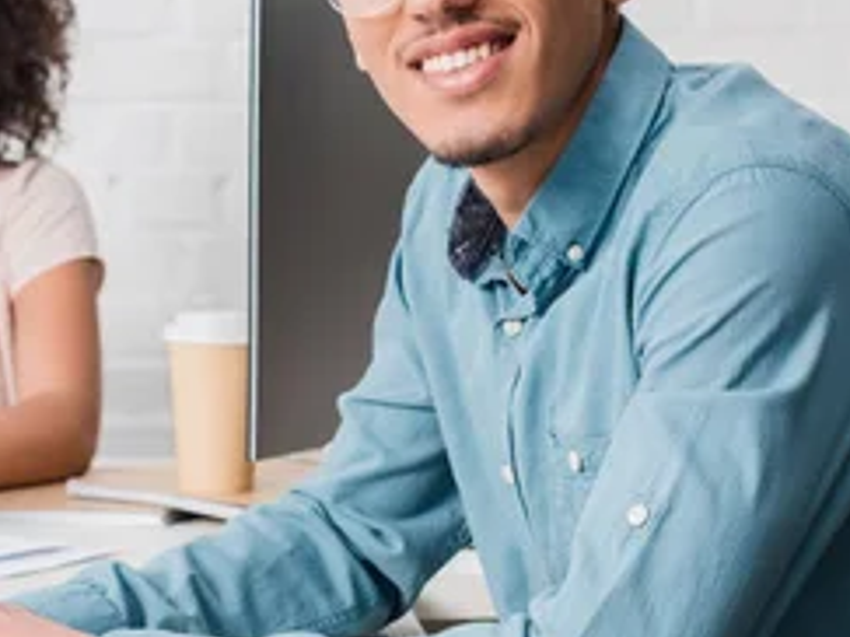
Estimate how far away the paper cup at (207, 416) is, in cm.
181.2
